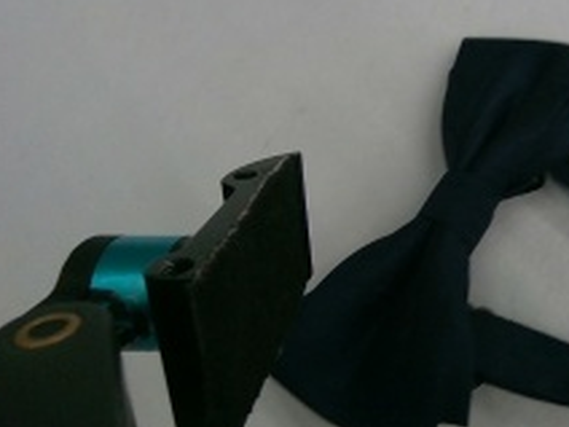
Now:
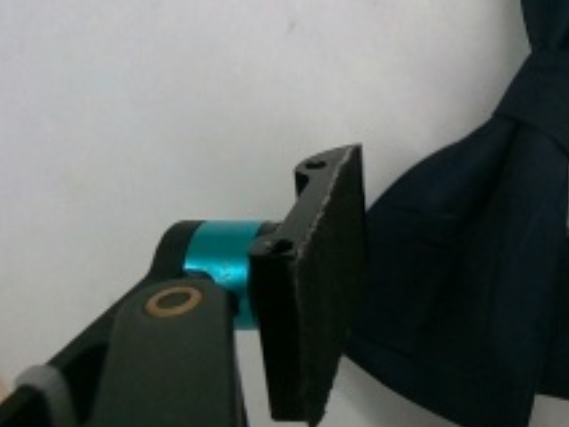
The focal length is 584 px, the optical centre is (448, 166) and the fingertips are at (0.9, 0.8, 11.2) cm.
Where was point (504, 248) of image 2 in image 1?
[421, 312]
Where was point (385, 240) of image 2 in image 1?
[330, 305]
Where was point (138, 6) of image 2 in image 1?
[145, 120]
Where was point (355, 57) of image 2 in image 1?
[315, 169]
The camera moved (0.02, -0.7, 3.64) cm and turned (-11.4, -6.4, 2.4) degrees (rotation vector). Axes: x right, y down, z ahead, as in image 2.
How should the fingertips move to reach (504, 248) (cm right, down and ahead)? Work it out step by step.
Same point in image 1: (421, 312)
Lens distortion: small
With the camera's turn undone = (421, 312) rotated by (11.4, 6.4, -2.4) degrees = (490, 193)
Shift in y = 193 − 248 = -55 px
Pixels from centre = 193 − 166 = 27 px
Depth = (focal length × move down − pixels from centre × move ahead) ÷ shift = (584 × (-0.7) − 27 × 3.64) ÷ (-55) = (-408.8 − 98.28) ÷ (-55) = -507.08 ÷ (-55) = 9.2 cm
Right of the camera = (x − centre x) × depth ÷ focal length = (504 − 448) × 9.2 ÷ 584 = 0.9 cm
Down from the camera = (y − centre y) × depth ÷ focal length = (248 − 166) × 9.2 ÷ 584 = 1.3 cm
Offset = (right, down, depth) − fingertips = (0.9, 1.3, 9.2) − (0.9, 0.8, 11.2) = (0.0, 0.5, -2.0) cm
Would the fingertips close on that exact spot? yes
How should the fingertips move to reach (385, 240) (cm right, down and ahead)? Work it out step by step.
Same point in image 1: (330, 305)
Lens distortion: small
With the camera's turn undone = (330, 305) rotated by (11.4, 6.4, -2.4) degrees = (402, 188)
Shift in y = 188 − 240 = -52 px
Pixels from centre = 188 − 166 = 22 px
Depth = (focal length × move down − pixels from centre × move ahead) ÷ shift = (584 × (-0.7) − 22 × 3.64) ÷ (-52) = (-408.8 − 80.08) ÷ (-52) = -488.88 ÷ (-52) = 9.4 cm
Right of the camera = (x − centre x) × depth ÷ focal length = (385 − 448) × 9.4 ÷ 584 = -1.0 cm
Down from the camera = (y − centre y) × depth ÷ focal length = (240 − 166) × 9.4 ÷ 584 = 1.2 cm
Offset = (right, down, depth) − fingertips = (-1.0, 1.2, 9.4) − (0.9, 0.8, 11.2) = (-1.9, 0.4, -1.8) cm
Would the fingertips close on that exact spot? yes
